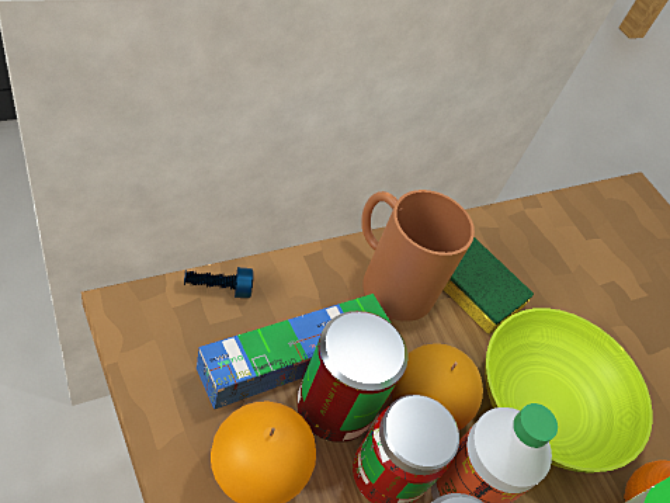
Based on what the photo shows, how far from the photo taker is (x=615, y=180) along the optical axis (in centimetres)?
93.7

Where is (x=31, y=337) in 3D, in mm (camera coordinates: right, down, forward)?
(-571, 164, 1284)

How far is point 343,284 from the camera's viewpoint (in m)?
0.709

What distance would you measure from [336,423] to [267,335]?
10.2 centimetres

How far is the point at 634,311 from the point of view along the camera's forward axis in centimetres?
78.3

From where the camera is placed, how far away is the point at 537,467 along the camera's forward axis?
0.490 meters

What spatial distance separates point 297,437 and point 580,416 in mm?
321

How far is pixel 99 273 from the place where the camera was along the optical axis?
3.141 ft

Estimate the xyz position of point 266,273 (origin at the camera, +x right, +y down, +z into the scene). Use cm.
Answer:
(-7.1, 2.3, 69.5)

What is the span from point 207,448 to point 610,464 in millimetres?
367

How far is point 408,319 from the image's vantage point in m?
0.692

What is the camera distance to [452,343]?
68.9cm

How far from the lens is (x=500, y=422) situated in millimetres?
501

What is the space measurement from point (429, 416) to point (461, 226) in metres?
0.214

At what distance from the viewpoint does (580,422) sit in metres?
0.658

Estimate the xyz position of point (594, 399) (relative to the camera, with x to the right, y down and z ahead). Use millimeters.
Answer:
(271, 154, 673)

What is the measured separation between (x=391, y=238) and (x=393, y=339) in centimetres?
12.4

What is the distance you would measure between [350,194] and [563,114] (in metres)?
1.378
